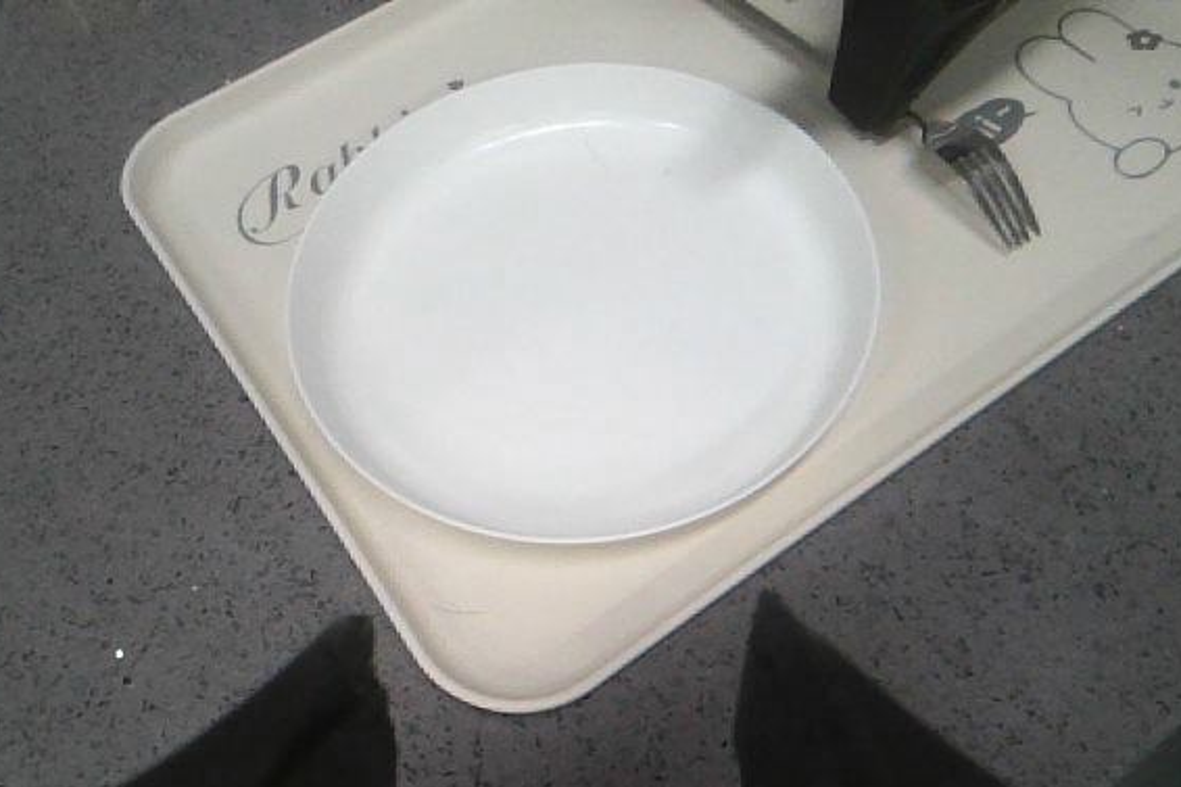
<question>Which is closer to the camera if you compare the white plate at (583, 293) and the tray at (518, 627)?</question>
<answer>tray</answer>
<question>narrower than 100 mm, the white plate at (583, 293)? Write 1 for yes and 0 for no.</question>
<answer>0</answer>
